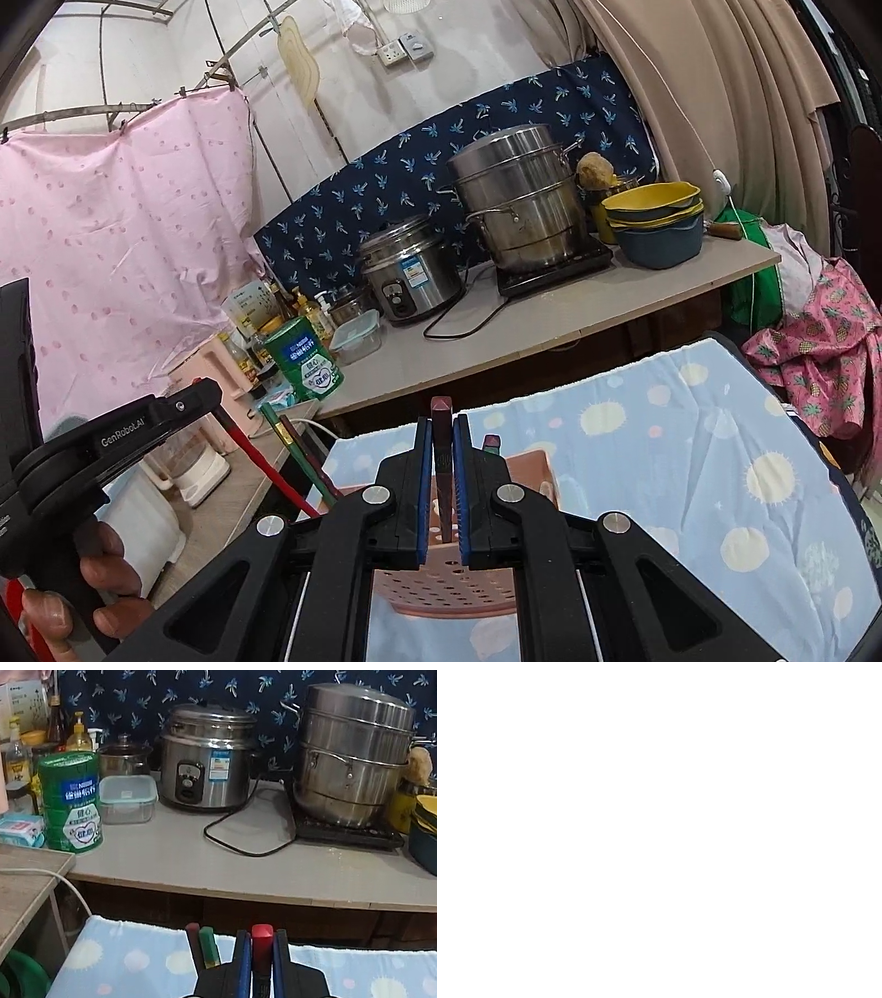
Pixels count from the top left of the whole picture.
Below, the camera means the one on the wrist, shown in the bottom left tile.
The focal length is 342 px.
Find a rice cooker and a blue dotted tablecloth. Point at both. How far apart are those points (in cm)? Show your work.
Rice cooker: at (205, 767), depth ≈ 79.1 cm
Blue dotted tablecloth: at (126, 978), depth ≈ 39.9 cm
Difference across the image ≈ 36.8 cm
Depth difference = 79.1 - 39.9 = 39.2 cm
Distance = √(difference across the image² + depth difference²) = √(36.8² + 39.2²) = 53.8 cm
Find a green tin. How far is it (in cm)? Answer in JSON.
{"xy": [72, 800], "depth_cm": 56.0}
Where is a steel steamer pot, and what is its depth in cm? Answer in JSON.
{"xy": [354, 756], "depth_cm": 70.6}
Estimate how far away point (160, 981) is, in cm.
40.8
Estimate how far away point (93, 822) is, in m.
0.623
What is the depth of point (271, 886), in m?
0.625
